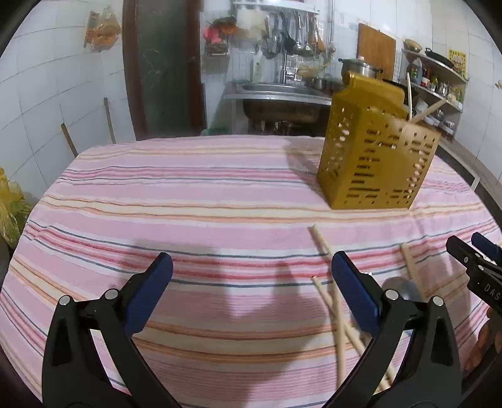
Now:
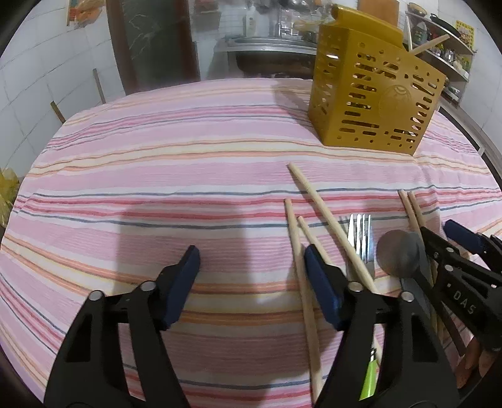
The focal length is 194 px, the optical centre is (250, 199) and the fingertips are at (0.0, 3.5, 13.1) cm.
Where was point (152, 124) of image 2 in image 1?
[175, 179]
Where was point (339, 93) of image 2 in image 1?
[347, 165]
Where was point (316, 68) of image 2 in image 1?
[327, 137]
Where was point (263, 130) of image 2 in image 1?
[279, 196]
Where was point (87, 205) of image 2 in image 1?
[113, 253]
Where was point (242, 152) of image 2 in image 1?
[263, 219]
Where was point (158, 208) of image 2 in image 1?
[192, 267]
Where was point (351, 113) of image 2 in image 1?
[357, 181]
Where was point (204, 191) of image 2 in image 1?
[233, 254]
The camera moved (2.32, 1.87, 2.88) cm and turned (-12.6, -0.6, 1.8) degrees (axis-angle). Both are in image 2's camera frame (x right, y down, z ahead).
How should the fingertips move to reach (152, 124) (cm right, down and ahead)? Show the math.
Same point in image 1: (175, 179)
Lens distortion: too large to triangulate
Depth by eye: about 21.8 cm
Right of the camera: about -12.9 cm
Down from the camera: about -9.9 cm
From the fingertips = (right, down, depth) - fingertips = (-12.9, -9.9, 21.8) - (0.0, 3.5, 13.1) = (-12.9, -13.4, 8.7) cm
Would closing now pinch that exact spot? no
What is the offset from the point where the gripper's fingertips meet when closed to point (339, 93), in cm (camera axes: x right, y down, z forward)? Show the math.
Same point in image 1: (347, 165)
Lens distortion: too large to triangulate
Depth by eye: about 14.7 cm
Right of the camera: about 8.2 cm
Down from the camera: about -9.9 cm
From the fingertips = (right, down, depth) - fingertips = (8.2, -9.9, 14.7) - (0.0, 3.5, 13.1) = (8.2, -13.4, 1.6) cm
Would closing now pinch that exact spot? no
